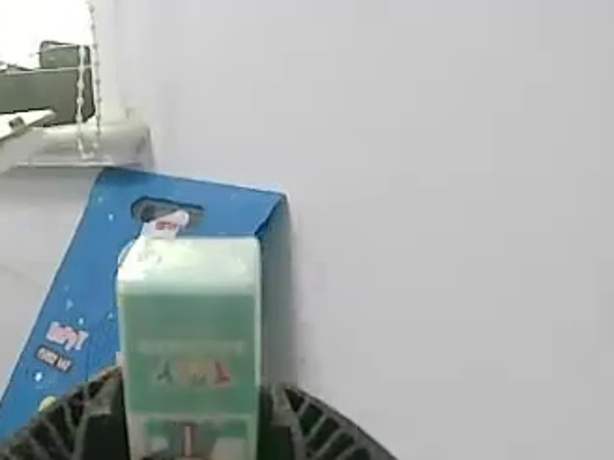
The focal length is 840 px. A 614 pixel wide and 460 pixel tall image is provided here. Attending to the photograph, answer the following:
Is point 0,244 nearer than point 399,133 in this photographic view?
No

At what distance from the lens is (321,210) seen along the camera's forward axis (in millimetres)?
568

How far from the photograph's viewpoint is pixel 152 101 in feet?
2.110

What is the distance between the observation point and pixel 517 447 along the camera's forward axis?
1.691 feet

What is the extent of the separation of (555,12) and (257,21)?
202mm

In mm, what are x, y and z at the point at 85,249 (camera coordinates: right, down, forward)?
(-169, 15, 634)

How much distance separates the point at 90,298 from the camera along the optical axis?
2.020 ft

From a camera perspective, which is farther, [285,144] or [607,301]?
[285,144]

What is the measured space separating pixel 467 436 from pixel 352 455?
44.9cm

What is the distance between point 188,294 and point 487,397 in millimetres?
440

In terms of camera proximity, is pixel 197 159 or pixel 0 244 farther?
pixel 0 244

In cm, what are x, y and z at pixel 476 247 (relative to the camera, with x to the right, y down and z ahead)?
(10.0, 1.1, 50.7)

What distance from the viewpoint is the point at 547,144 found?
1.551ft

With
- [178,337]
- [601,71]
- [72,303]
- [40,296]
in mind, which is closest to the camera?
[178,337]

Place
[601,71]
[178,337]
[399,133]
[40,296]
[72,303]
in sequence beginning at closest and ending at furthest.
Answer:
[178,337] < [601,71] < [399,133] < [72,303] < [40,296]

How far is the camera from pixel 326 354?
58.6 centimetres

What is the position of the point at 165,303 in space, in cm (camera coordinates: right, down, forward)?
(-1.9, 1.0, 11.0)

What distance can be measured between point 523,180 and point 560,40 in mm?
78

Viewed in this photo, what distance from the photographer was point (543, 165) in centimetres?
47.6

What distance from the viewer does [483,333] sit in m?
0.515

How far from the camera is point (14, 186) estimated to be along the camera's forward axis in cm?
73.0

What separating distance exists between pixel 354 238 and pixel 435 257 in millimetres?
58

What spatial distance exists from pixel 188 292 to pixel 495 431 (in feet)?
1.468
